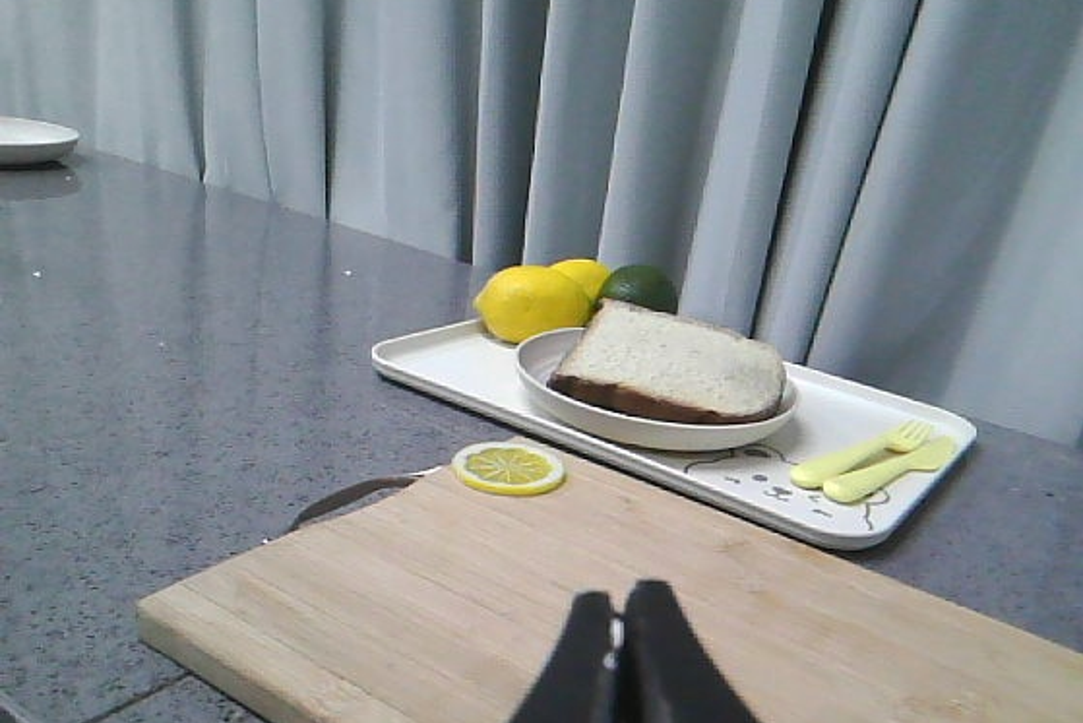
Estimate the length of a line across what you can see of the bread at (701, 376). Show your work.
Physical size ≈ 13.3 cm
Endpoints: (575, 346), (778, 395)
Size in the image = √((778 - 575)² + (395 - 346)²) = 209 px
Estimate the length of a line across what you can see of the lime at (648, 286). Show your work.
Physical size ≈ 5.7 cm
Endpoints: (609, 277), (677, 293)
Size in the image = √((677 - 609)² + (293 - 277)²) = 70 px
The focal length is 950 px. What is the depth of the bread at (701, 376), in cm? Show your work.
Depth = focal length · physical size / size in the image = 950 · 13.3 / 209 = 60.5 cm
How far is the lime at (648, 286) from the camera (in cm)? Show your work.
Depth = focal length · physical size / size in the image = 950 · 5.7 / 70 = 77.4 cm
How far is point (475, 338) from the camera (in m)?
0.756
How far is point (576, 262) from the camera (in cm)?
81.0
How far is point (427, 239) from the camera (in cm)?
103.7
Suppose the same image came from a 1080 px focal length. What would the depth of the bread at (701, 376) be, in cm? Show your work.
Depth = focal length · physical size / size in the image = 1080 · 13.3 / 209 = 68.7 cm
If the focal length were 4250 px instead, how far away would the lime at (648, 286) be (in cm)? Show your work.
Depth = focal length · physical size / size in the image = 4250 · 5.7 / 70 = 346.1 cm
